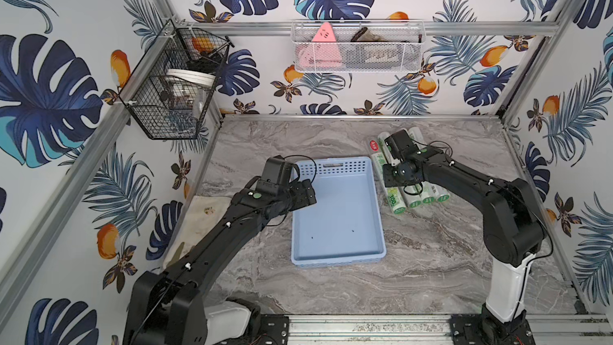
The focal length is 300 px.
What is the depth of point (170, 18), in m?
0.90
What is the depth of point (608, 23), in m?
0.79
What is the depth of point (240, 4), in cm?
92.2
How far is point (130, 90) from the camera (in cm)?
74.6
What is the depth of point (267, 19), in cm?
94.8
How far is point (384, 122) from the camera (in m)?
1.23
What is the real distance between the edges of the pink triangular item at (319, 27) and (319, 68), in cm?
12.0
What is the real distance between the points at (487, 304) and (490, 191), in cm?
29.7
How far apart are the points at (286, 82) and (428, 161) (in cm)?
70.5
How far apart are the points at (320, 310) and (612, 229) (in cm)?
77.0
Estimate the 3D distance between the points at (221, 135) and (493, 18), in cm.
104.0
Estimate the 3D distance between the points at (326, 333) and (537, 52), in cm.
109.8
